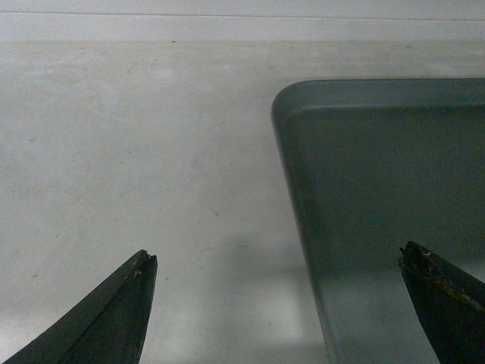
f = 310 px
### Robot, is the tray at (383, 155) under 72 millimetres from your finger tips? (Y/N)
N.

